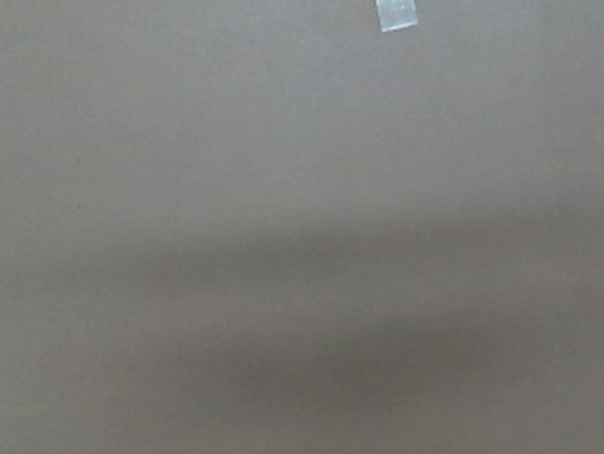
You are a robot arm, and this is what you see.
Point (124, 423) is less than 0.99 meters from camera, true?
Yes.
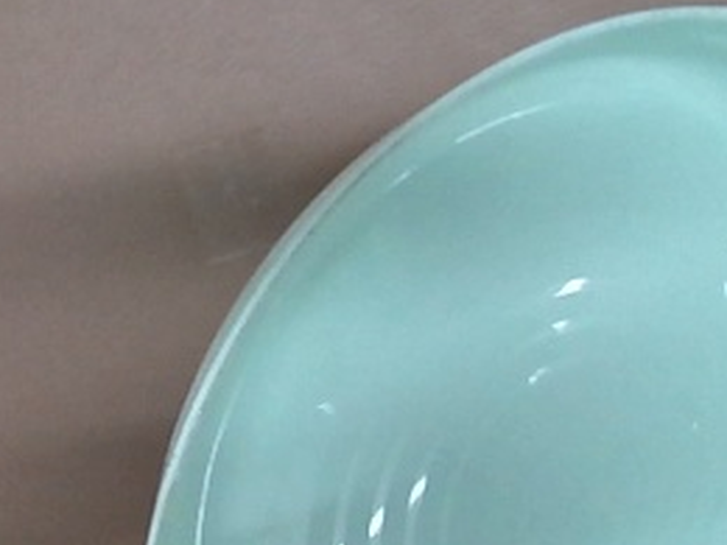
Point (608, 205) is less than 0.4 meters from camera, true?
Yes.
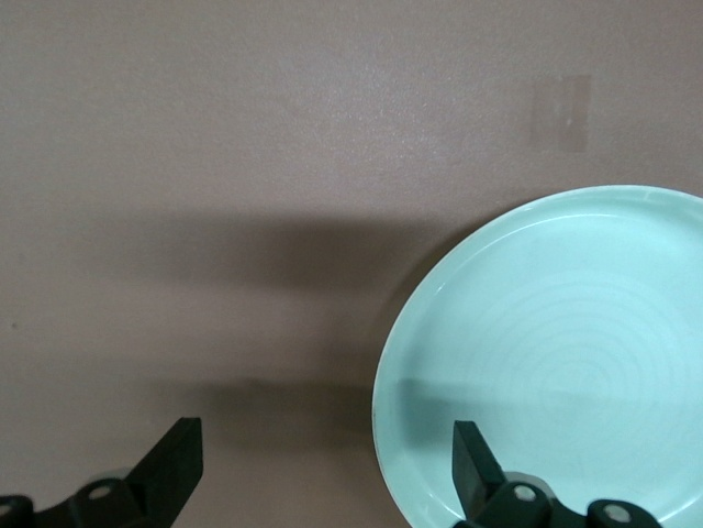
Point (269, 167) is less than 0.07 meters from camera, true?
No.
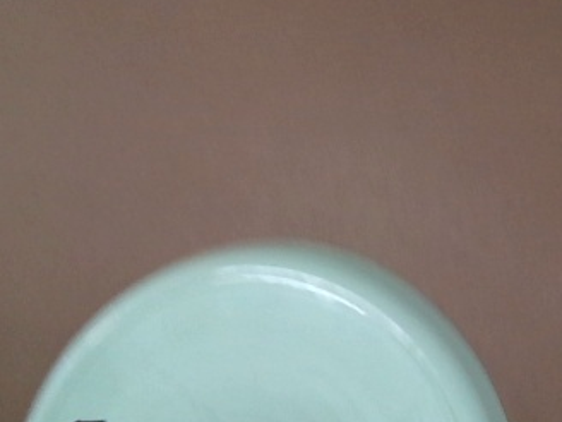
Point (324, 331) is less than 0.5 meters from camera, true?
Yes.
